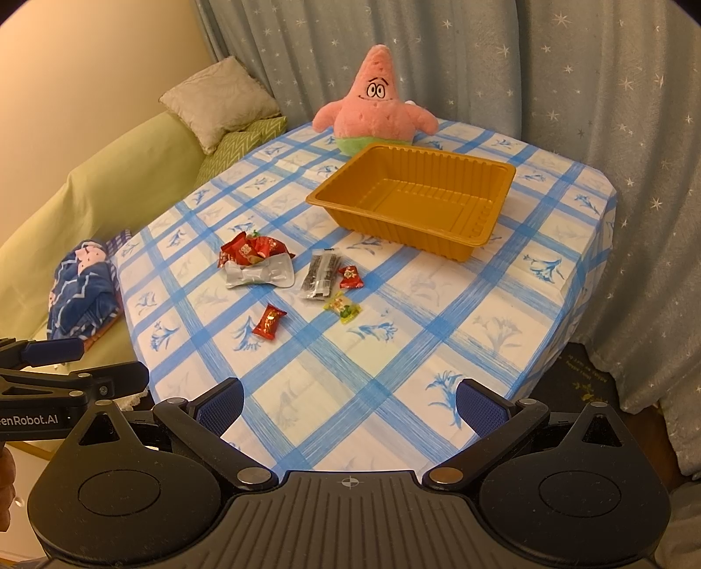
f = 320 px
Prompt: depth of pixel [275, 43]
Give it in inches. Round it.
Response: 41 inches.

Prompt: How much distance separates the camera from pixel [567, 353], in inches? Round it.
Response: 40 inches.

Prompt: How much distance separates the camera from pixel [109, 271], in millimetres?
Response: 996 millimetres.

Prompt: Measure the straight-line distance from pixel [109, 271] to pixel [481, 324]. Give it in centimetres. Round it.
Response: 125 centimetres.

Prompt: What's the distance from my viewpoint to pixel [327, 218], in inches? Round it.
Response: 22 inches.

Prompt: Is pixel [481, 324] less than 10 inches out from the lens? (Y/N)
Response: N.

